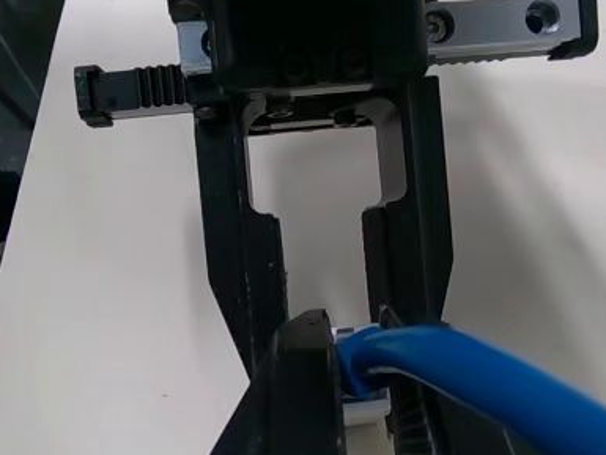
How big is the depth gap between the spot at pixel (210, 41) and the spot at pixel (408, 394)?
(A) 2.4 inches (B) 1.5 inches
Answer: (B) 1.5 inches
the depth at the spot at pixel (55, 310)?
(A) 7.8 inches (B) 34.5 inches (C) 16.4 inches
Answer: (A) 7.8 inches
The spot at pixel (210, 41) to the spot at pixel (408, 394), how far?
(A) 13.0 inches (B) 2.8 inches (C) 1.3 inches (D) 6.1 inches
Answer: (B) 2.8 inches
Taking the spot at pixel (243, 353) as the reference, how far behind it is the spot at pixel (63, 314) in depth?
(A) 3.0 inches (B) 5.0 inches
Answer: (A) 3.0 inches
